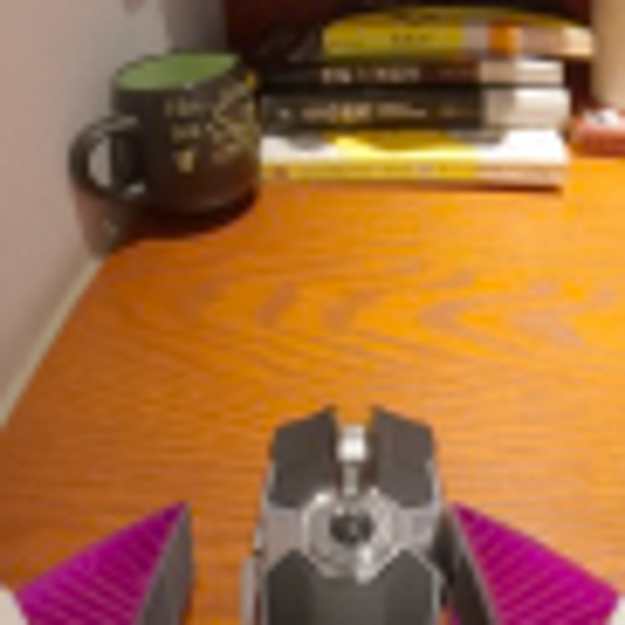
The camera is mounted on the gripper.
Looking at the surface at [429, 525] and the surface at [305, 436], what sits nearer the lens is the surface at [429, 525].
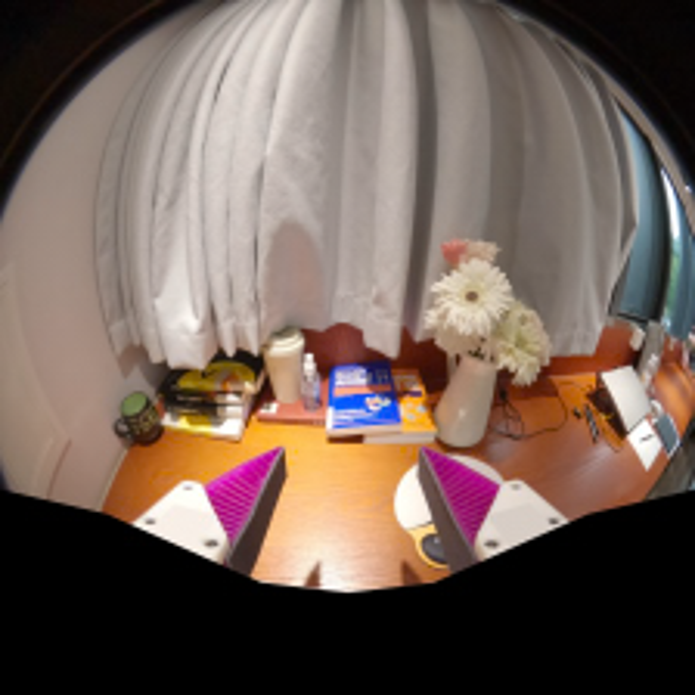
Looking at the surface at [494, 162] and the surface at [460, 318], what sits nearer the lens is the surface at [460, 318].
